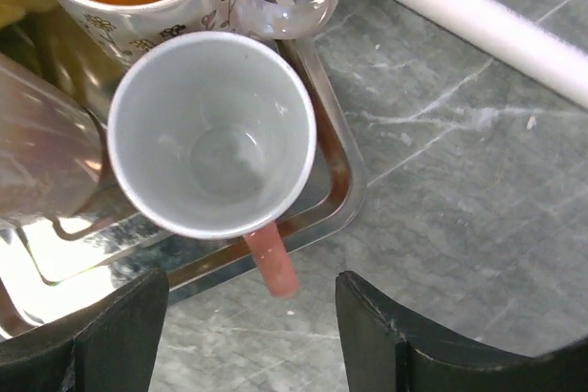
Someone wants to drag the mug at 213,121 to the tray at 38,270. Do they drag it right or left in the picture?
left
Does the mug measure under 100 mm across? Answer yes or no.
yes
Which is it in the photo: is the tray at 38,270 up or down from the mug?
down
